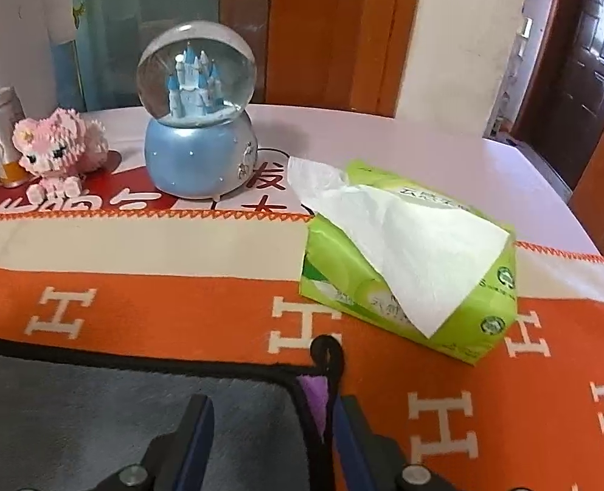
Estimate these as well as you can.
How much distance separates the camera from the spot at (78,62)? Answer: 47.0 cm.
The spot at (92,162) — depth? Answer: 33.7 cm.
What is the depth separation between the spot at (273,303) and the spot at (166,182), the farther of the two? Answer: 5.9 cm.
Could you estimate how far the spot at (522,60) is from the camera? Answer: 222.5 cm.
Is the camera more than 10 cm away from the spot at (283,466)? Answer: Yes.
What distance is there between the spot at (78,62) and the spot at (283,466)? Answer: 62.2 cm.
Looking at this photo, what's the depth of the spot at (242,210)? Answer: 32.0 cm.
